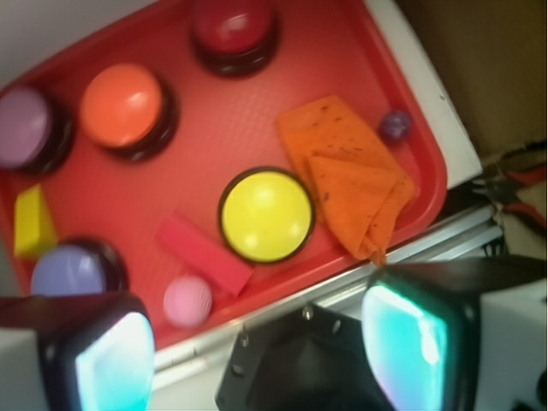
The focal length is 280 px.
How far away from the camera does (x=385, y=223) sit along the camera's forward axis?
22.0 cm

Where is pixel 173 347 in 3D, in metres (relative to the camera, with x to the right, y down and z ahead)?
(-0.083, 0.132, 0.265)

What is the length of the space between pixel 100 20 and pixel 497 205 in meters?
0.43

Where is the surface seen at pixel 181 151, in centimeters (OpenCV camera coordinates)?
(-7.8, -5.8, 27.8)

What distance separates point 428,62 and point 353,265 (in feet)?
0.72

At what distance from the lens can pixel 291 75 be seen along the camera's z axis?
276 millimetres

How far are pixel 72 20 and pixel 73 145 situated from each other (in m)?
0.13

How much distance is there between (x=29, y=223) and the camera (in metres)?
0.27

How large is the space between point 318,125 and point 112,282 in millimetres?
239

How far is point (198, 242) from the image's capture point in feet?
0.85

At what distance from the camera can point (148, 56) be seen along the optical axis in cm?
28.5

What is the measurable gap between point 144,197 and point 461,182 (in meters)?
0.31

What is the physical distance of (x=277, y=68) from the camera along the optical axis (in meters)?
0.28

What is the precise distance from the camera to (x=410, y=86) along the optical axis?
27.2 centimetres

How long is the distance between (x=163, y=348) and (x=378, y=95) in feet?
1.05

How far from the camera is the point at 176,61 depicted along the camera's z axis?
283 millimetres

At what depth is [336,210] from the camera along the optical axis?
0.23 meters

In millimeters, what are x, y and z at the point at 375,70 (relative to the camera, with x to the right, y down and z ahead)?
(112, -135, 268)
